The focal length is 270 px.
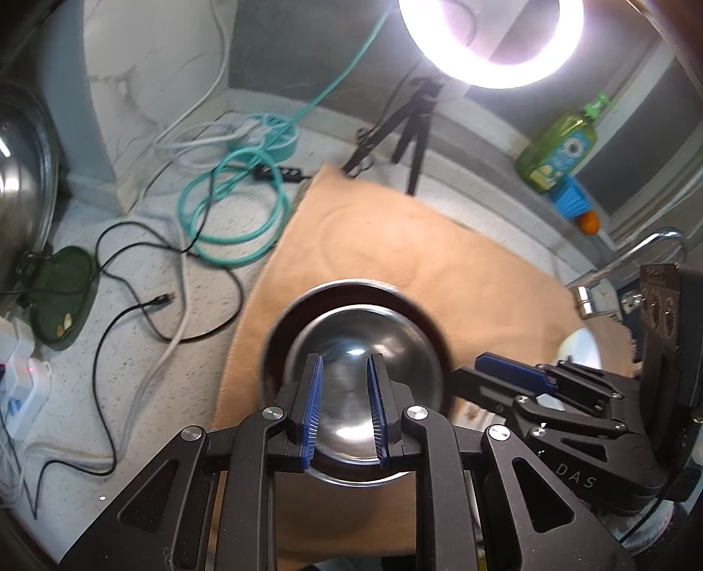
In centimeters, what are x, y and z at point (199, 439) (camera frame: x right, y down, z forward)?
(-4.3, 4.3, 6.1)

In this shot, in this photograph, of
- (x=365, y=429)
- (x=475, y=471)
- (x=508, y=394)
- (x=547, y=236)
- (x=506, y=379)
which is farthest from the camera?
(x=547, y=236)

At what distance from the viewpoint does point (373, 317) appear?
0.656ft

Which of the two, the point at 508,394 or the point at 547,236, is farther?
the point at 547,236

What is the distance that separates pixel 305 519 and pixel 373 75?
57.2 cm

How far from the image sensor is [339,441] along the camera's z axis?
155 millimetres

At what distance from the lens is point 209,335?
24.2 centimetres

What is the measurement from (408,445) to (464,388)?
9.0 cm

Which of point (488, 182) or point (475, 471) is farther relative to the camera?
point (488, 182)

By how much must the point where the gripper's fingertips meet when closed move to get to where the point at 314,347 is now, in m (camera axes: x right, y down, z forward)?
(-0.022, 0.004, 0.054)

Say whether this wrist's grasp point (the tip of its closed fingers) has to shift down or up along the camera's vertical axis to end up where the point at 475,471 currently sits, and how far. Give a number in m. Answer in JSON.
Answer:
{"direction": "down", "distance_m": 0.020}

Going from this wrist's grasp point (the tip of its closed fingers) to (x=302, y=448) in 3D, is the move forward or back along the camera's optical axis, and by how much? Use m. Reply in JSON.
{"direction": "back", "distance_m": 0.062}

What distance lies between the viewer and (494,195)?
456 millimetres

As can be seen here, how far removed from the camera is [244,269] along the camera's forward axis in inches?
11.15

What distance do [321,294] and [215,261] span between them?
156mm

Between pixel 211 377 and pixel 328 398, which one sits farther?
pixel 211 377

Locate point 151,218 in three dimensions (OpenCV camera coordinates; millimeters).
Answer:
(-251, -95, 271)

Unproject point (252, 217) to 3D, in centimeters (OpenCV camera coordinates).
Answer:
(-11.8, -9.3, 31.5)

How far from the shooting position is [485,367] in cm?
16.4

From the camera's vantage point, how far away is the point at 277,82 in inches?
14.11

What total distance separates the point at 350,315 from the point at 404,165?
0.376 meters

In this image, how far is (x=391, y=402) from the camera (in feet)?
0.277

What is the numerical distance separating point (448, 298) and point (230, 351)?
241mm

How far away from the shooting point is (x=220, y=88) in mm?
343

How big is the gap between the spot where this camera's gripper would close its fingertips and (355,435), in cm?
6.8

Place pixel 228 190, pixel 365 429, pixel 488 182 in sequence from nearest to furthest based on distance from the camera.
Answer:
1. pixel 365 429
2. pixel 228 190
3. pixel 488 182

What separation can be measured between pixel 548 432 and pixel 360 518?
192 millimetres
